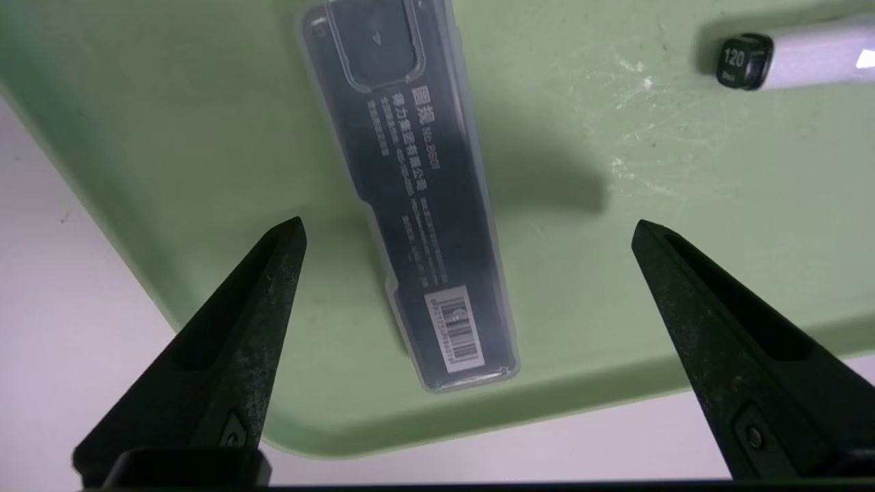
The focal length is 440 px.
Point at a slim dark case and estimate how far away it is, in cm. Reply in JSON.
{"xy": [423, 225], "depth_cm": 12.1}
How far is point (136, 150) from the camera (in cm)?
12.1
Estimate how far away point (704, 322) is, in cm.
9.0
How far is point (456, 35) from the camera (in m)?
0.100
